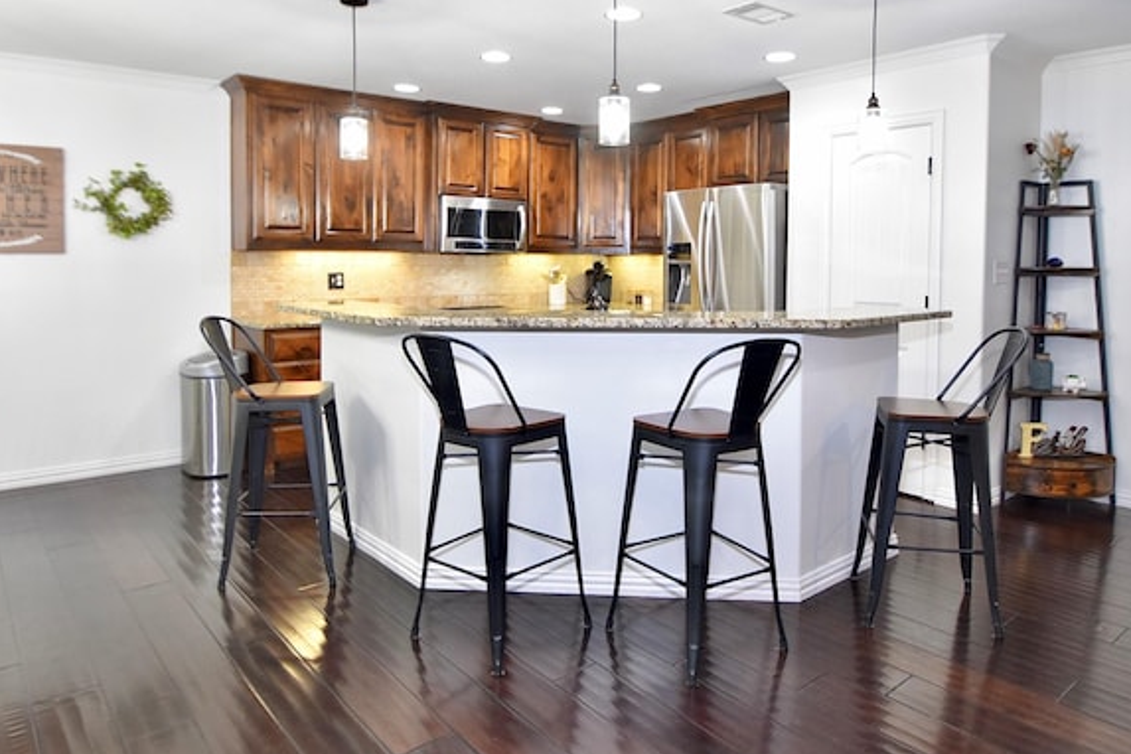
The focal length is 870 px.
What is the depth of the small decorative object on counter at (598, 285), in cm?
706.2
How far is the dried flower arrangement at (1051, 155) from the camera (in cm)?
444.5
